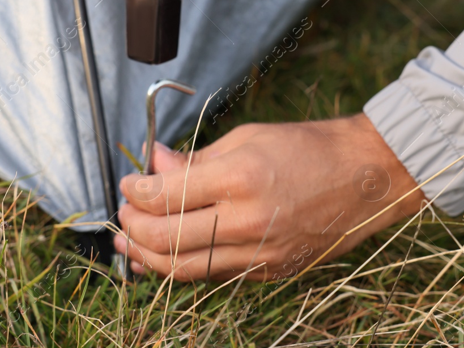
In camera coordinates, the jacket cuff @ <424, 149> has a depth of 46.0cm.
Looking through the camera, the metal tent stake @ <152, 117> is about 47.6cm away.
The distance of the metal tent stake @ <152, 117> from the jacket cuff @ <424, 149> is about 15.3cm.
